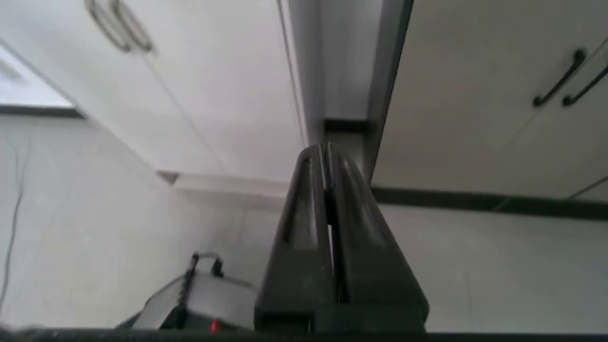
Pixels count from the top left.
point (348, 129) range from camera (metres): 1.27
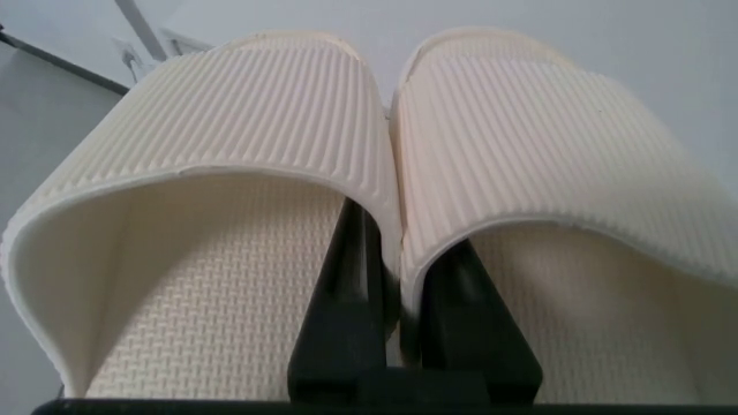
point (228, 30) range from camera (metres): 0.40
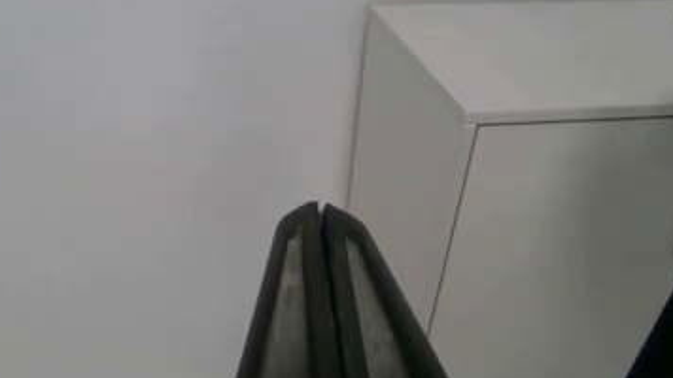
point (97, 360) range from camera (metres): 0.81
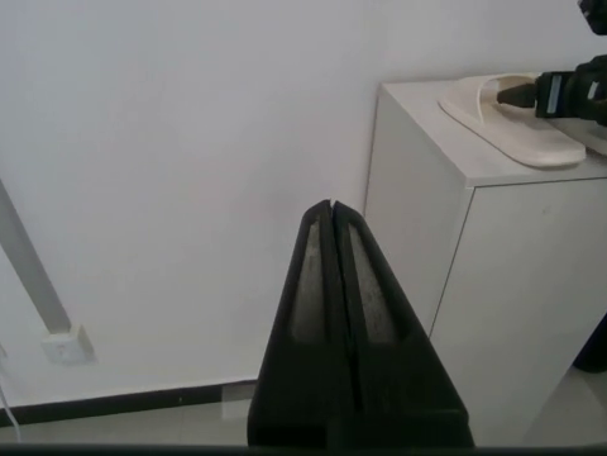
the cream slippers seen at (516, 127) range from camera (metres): 0.43
